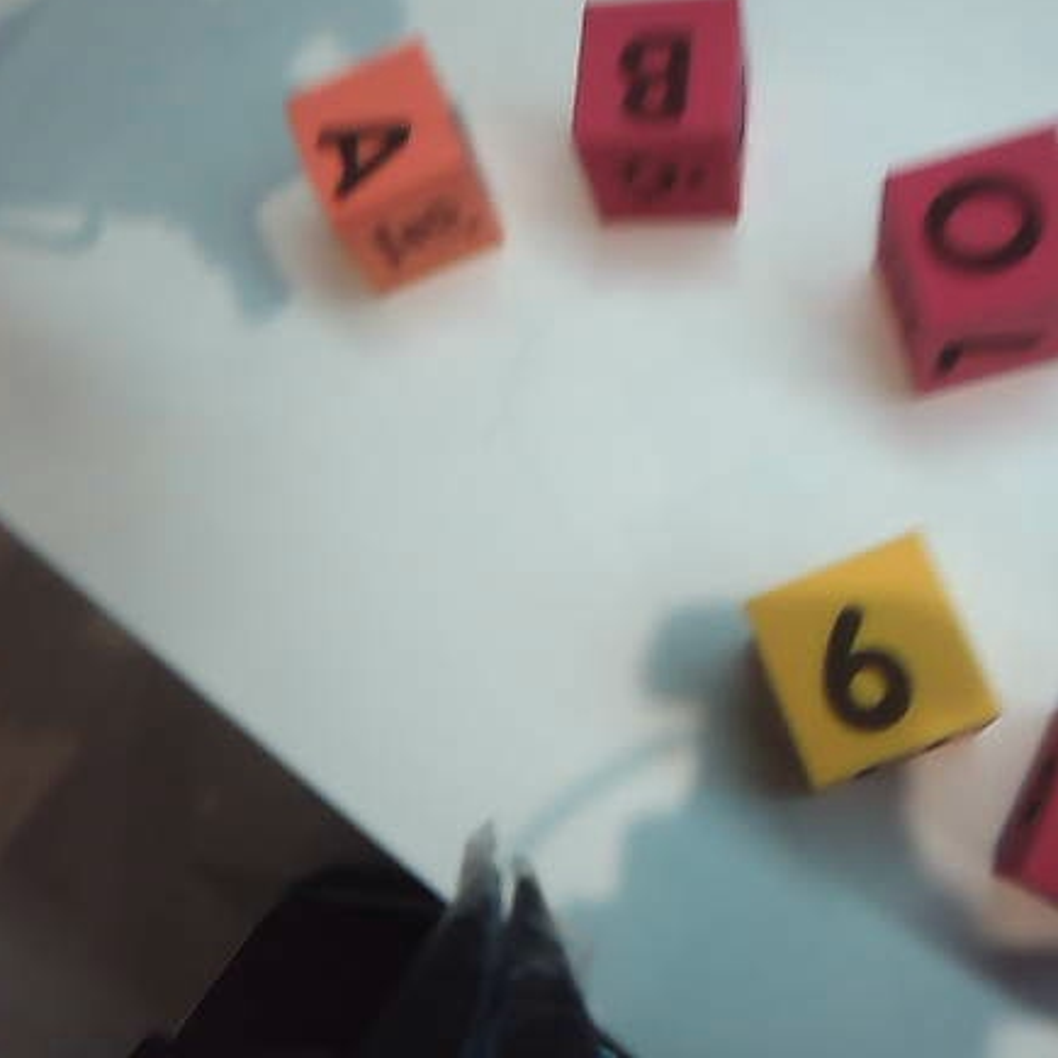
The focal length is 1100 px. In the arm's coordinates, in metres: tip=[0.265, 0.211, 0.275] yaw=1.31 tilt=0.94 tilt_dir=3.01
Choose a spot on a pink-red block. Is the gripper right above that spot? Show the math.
Pink-red block: pixel (995, 268)
Where the gripper would land: (733, 914)
Error right in the picture ≈ 0.081 m
Error up in the picture ≈ 0.166 m
Picture right, in the arm's axes = (cos(yaw), sin(yaw)) = (cos(1.31), sin(1.31)) = (0.258, 0.966)
Picture up, in the arm's axes = (-sin(yaw), cos(yaw)) = (-0.966, 0.258)
Move = error right × picture right + error up × picture up = 0.081 × (0.258, 0.966) + 0.166 × (-0.966, 0.258) = (-0.139, 0.121) m
New position = tip + move = (0.265, 0.211) + (-0.139, 0.121) = (0.126, 0.332) m
Length of the move = √((-0.139)² + 0.121²) = 0.184 m
Lined up (within 0.02 m)? 0.184 ≥ 0.02, so no
